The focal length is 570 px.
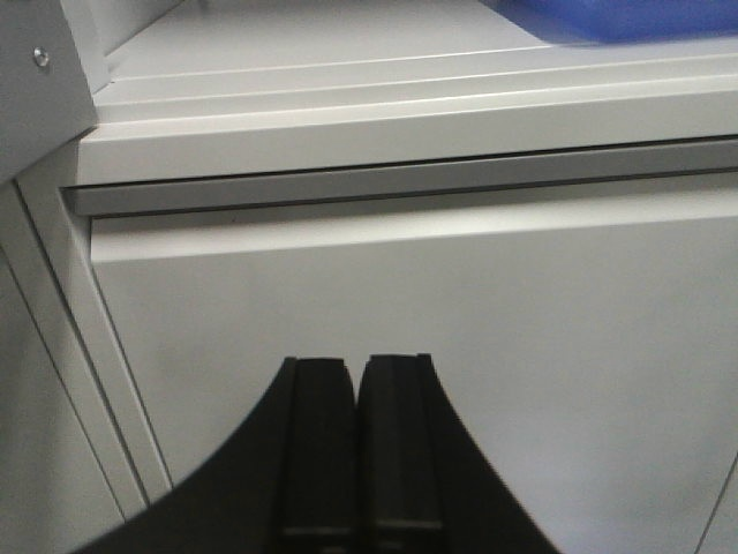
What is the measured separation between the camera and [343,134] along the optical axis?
27.2 cm

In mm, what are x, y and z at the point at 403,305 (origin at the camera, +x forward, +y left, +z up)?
(334, -28, -32)

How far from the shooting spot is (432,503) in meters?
0.074

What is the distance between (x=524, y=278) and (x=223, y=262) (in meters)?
0.170

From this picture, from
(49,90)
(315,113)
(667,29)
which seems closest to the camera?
(49,90)

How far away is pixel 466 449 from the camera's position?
0.278ft

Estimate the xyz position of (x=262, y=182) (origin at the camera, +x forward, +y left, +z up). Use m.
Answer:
(0.291, 0.047, 0.035)

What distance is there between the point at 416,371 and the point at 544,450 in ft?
1.132

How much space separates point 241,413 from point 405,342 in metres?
0.122

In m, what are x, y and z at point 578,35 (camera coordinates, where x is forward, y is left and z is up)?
(0.345, -0.134, 0.130)

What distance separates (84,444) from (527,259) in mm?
318

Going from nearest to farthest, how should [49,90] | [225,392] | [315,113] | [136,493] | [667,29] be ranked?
1. [49,90]
2. [315,113]
3. [667,29]
4. [225,392]
5. [136,493]

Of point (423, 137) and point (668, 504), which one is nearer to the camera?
point (423, 137)

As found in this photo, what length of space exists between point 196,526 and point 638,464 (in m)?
0.435

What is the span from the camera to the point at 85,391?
36.5 cm

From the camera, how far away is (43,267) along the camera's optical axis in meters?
0.311

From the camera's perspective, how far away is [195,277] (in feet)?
1.059

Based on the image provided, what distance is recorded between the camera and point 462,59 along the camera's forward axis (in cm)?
33.1

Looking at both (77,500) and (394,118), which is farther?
(77,500)

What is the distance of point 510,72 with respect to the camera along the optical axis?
0.305 meters

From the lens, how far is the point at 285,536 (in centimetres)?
6.8

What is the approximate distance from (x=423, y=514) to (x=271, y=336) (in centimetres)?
28.0

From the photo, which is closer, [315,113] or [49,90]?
[49,90]
